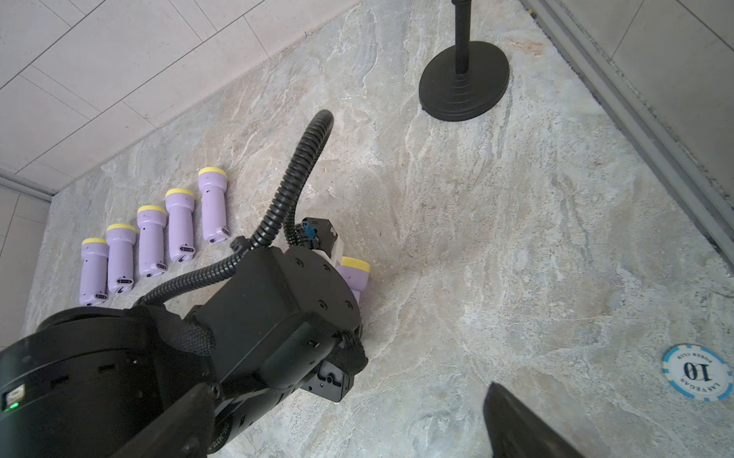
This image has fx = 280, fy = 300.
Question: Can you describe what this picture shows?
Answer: A black robot arm reaches over a grey marble-patterned surface with purple, yellow-topped flashlight-like objects, a poker chip and the round base of a black stand.

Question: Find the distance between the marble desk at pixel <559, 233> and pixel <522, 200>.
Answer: 4.9 cm.

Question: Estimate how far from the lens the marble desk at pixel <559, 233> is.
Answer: 31.5 cm.

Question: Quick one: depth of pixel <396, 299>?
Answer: 33.8 cm.

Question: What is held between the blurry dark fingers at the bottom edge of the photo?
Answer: Nothing

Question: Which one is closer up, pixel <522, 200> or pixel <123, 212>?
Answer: Pixel <522, 200>.

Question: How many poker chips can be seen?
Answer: There is one poker chip.

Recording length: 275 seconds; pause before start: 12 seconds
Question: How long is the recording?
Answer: 275 seconds

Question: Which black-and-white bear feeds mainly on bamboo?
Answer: The giant panda

